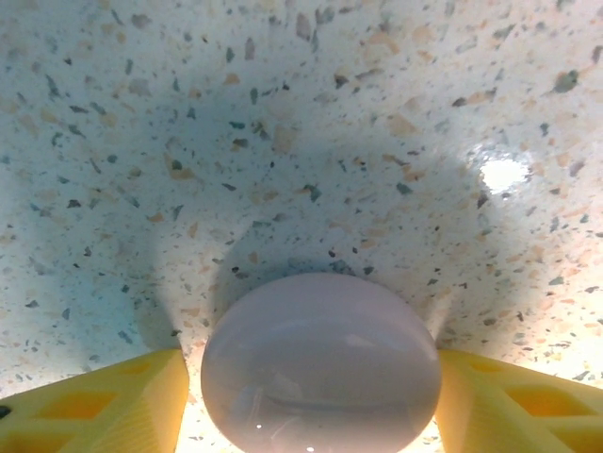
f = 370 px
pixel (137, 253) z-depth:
7.7 cm.
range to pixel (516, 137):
6.4 cm.
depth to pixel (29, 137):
6.6 cm.
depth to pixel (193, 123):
6.4 cm.
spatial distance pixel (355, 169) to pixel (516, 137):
2.9 cm.
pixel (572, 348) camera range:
8.8 cm.
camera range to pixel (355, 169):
6.8 cm.
